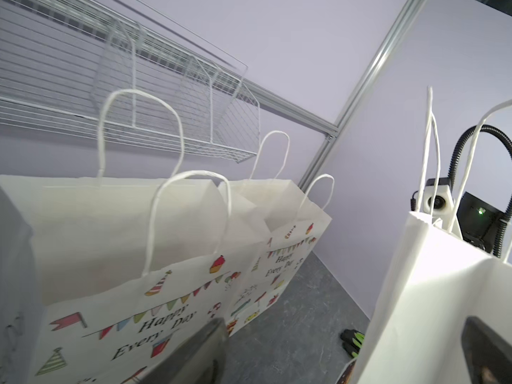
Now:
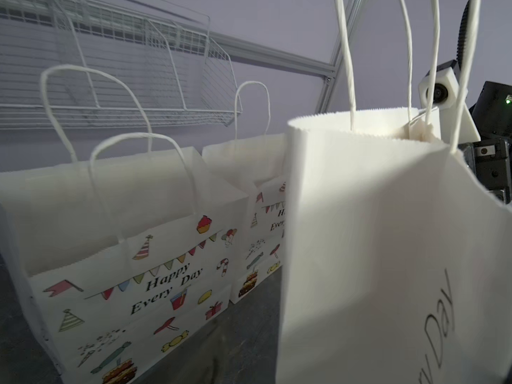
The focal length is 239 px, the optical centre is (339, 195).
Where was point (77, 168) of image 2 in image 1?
[98, 184]
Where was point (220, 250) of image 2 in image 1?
[218, 293]
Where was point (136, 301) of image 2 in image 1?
[124, 344]
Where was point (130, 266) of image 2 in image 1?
[138, 303]
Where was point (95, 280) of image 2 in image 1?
[102, 315]
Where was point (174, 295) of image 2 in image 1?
[159, 340]
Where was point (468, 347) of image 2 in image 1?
moved
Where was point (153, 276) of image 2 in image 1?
[152, 316]
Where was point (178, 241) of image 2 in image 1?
[190, 279]
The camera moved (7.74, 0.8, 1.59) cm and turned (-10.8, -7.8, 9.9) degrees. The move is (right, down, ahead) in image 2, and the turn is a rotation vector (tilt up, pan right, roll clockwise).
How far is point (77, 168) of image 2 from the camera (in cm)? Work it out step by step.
Match in image 1: (98, 184)
Lens distortion: small
Without the rotation = (98, 184) rotated by (10.8, 7.8, -9.9) degrees = (152, 177)
Disparity in x = 152 - 77 = 75 px
Pixels from centre = 152 - 339 = -187 px
Depth = (focal length * move right - pixels from centre * move ahead) / disparity = (239 * 7.74 - (-187) * 1.59) / 75 = (1849.86 - (-297.33)) / 75 = 2147.19 / 75 = 28.6 cm
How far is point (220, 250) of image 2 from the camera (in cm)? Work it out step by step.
Match in image 1: (218, 293)
Lens distortion: small, but non-square pixels can throw off triangulation
Depth: about 36.1 cm
